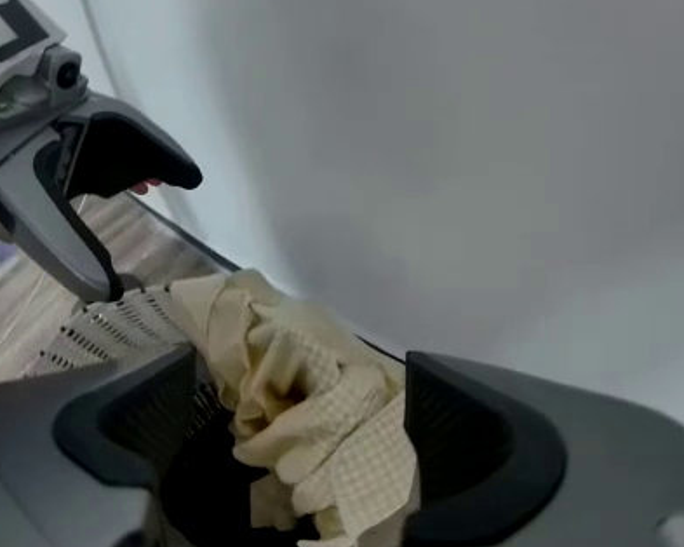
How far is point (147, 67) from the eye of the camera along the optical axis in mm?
295

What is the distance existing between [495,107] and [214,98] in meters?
0.344

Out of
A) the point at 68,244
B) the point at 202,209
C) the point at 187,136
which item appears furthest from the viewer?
the point at 202,209

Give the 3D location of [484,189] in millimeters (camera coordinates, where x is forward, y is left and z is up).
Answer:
(220, -131, 71)

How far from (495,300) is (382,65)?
287mm

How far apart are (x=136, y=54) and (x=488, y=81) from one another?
0.555 m

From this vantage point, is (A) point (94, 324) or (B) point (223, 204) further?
(B) point (223, 204)

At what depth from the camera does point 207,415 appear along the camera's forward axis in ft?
1.507

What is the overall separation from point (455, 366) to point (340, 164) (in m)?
0.255

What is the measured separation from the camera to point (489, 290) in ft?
0.999

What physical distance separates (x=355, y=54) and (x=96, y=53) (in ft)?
2.281

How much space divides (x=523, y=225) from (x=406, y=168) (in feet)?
0.406

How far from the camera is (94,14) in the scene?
23.0 centimetres

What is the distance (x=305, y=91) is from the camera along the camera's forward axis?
0.742 ft

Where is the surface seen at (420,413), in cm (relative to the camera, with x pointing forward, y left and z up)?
(8.2, -2.6, -4.5)

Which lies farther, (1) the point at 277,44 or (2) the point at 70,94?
(1) the point at 277,44

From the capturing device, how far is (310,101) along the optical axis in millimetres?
234

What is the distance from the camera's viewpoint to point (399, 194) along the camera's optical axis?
0.891ft

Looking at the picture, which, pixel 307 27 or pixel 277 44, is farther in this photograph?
pixel 277 44

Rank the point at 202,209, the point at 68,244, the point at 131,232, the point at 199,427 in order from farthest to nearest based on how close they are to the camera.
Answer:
the point at 131,232
the point at 202,209
the point at 199,427
the point at 68,244

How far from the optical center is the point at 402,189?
26.5 centimetres

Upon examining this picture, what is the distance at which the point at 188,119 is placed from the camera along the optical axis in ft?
1.153

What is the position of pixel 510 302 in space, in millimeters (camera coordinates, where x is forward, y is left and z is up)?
(301, -202, -39)
